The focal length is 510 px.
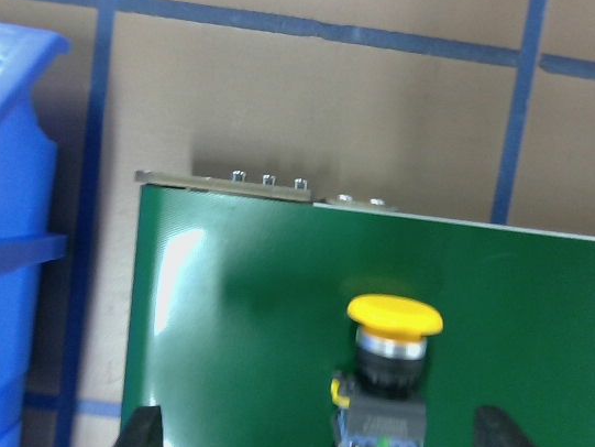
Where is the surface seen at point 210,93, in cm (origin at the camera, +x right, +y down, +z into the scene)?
(-5.3, -8.0, 31.1)

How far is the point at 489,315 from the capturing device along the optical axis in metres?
0.249

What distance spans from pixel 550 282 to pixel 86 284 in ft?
0.869

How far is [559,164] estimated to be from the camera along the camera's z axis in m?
0.316

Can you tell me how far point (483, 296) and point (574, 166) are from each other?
0.413ft

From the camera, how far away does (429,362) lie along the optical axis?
0.817ft

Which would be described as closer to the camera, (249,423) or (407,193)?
(249,423)

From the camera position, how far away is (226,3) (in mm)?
308

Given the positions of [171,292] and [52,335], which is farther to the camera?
[52,335]

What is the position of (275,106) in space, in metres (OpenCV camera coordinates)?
(-0.014, -0.072, 0.312)

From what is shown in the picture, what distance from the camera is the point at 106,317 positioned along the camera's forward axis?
1.048 ft

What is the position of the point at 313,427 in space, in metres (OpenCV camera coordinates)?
(0.008, 0.100, 0.248)

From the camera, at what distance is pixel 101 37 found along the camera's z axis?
0.308m

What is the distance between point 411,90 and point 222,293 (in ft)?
0.556

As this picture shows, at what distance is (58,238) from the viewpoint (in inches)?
11.77

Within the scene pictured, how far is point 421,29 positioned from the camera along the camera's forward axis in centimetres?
31.0

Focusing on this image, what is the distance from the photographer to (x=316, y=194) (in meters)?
0.315

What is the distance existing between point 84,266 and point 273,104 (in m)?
0.156

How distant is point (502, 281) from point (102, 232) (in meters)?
0.232

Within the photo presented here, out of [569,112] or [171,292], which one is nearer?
[171,292]

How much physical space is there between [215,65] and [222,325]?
0.524 ft
